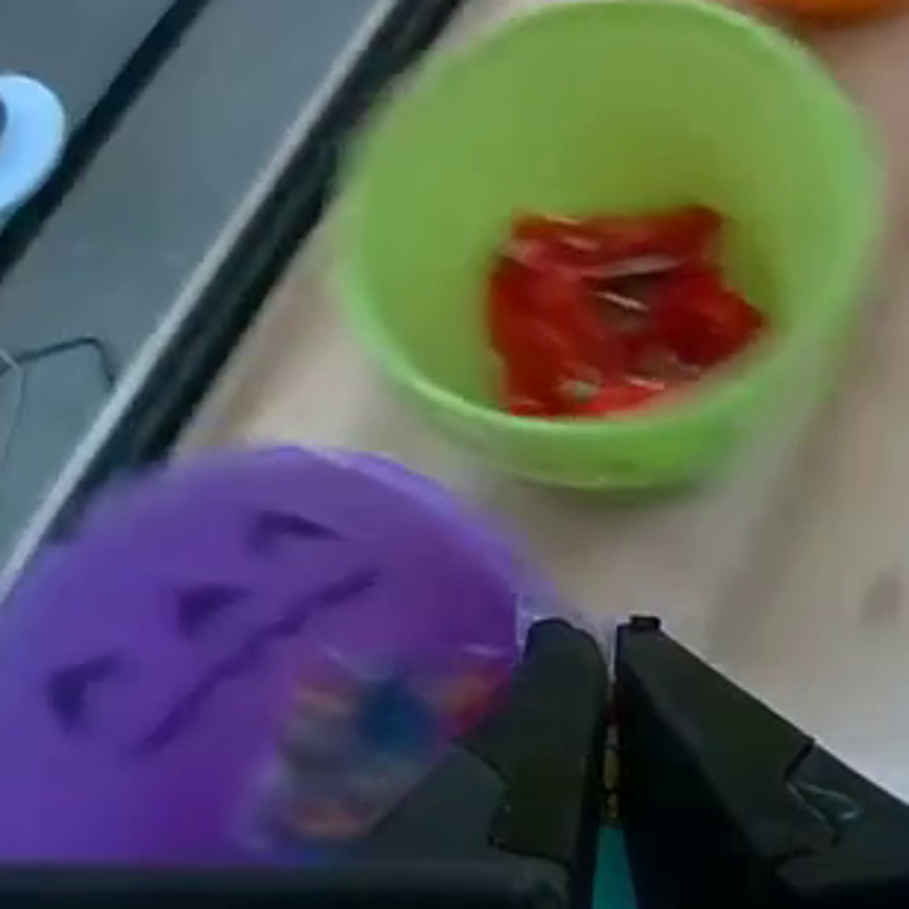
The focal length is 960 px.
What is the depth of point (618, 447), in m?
0.254
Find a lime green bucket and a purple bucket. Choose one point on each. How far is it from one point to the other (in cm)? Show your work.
Lime green bucket: at (633, 101), depth ≈ 31.9 cm
Purple bucket: at (264, 565), depth ≈ 29.2 cm
Offset across the image ≈ 19.2 cm
Depth offset = 31.9 - 29.2 = 2.7 cm
Distance = sqrt(offset across the image^2 + depth offset^2) = sqrt(19.2^2 + 2.7^2) = 19.4 cm
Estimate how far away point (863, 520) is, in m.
0.340
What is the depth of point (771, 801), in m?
0.066
